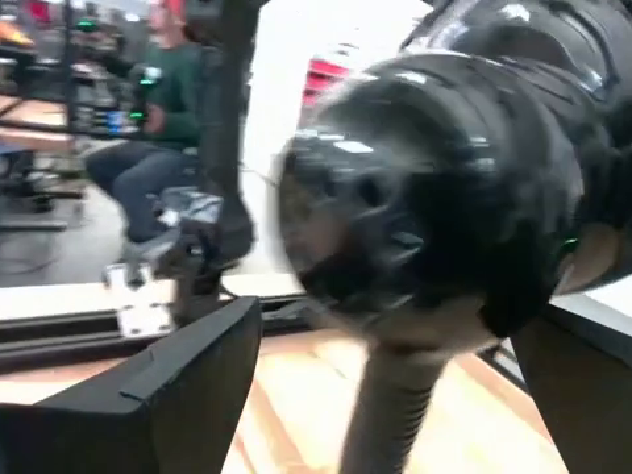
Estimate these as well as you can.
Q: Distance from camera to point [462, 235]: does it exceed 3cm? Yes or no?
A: yes
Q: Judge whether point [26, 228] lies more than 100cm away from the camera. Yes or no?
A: yes
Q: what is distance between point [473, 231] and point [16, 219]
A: approx. 301.7cm
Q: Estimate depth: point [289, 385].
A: approx. 47.9cm
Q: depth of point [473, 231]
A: approx. 7.7cm
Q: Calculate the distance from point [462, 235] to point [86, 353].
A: approx. 48.1cm
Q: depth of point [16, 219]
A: approx. 255.2cm
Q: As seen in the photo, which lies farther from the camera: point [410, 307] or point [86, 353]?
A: point [86, 353]
